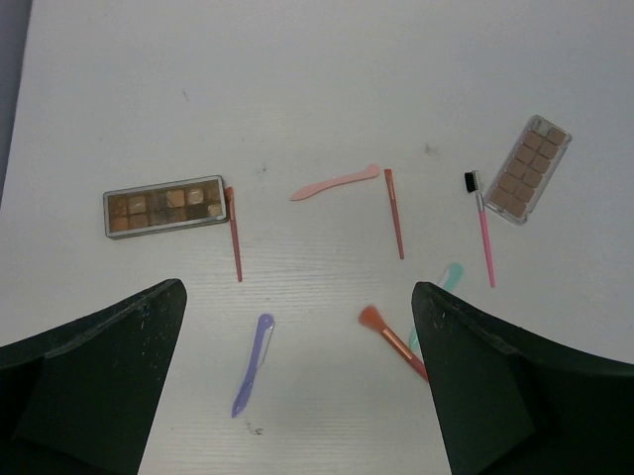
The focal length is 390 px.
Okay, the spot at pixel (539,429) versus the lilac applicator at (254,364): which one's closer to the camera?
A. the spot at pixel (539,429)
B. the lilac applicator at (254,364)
A

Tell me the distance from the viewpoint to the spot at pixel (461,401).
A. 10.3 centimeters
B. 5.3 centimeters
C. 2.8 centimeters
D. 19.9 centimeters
A

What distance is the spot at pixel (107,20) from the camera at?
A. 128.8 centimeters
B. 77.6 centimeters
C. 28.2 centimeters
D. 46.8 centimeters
D

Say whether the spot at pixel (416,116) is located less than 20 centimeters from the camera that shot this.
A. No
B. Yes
A

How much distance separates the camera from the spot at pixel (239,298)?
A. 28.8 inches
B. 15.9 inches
B

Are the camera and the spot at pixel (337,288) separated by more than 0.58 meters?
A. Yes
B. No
B

